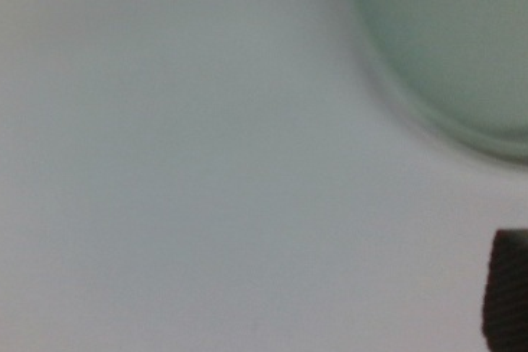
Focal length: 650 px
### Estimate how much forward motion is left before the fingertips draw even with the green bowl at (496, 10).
300 mm.

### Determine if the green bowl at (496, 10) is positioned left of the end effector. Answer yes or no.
No.

